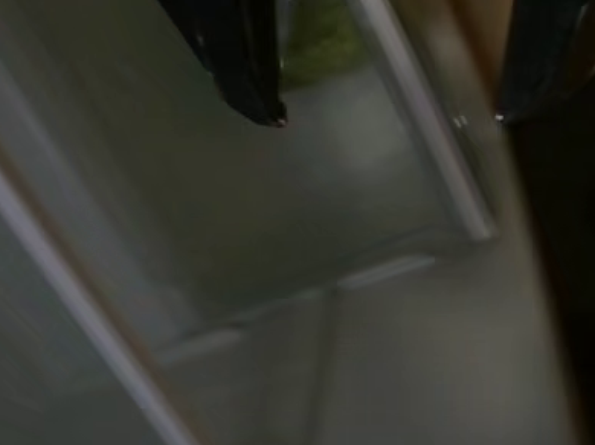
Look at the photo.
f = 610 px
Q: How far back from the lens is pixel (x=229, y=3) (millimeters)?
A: 76 millimeters.
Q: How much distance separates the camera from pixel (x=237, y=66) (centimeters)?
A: 8.7 centimeters.
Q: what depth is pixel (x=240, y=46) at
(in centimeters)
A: 8.2 centimeters.
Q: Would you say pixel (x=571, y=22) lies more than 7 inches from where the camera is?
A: No.
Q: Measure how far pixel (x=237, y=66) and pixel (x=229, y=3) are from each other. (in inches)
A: 0.5 inches.
